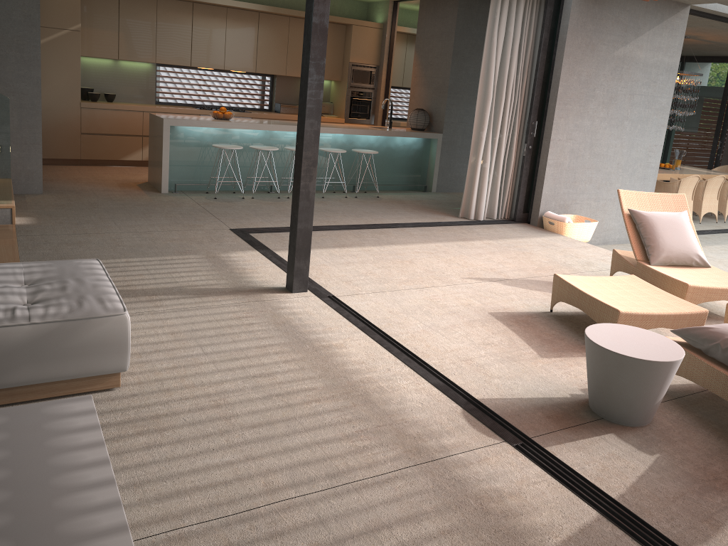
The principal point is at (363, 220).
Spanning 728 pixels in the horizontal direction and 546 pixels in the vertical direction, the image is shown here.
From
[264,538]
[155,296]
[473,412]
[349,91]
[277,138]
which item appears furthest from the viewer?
[349,91]

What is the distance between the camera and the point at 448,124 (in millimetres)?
9508

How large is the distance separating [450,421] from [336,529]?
95 centimetres

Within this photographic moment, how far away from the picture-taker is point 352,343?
12.3ft

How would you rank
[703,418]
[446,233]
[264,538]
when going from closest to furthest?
[264,538], [703,418], [446,233]

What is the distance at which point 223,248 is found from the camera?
5507mm

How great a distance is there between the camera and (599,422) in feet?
10.3

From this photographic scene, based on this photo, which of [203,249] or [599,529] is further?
[203,249]

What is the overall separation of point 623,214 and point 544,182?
2.22 m

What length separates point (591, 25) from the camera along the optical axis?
7.55m

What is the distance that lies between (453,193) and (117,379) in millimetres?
7378

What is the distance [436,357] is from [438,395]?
1.71 ft

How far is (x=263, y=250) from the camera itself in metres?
5.55

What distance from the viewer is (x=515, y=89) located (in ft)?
25.3

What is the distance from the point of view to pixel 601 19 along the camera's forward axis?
7605 millimetres

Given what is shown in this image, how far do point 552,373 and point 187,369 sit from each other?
2055mm

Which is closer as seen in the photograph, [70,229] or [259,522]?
[259,522]

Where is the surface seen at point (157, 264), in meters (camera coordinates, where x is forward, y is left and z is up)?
(4.88, 1.60, -0.35)

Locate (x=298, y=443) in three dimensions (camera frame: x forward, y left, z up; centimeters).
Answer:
(268, 28, -95)

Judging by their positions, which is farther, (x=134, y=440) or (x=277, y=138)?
(x=277, y=138)

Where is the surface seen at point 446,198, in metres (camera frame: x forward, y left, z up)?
(9.20, -1.21, 0.32)

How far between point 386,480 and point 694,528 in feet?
3.90

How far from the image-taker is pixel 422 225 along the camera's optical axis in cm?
722
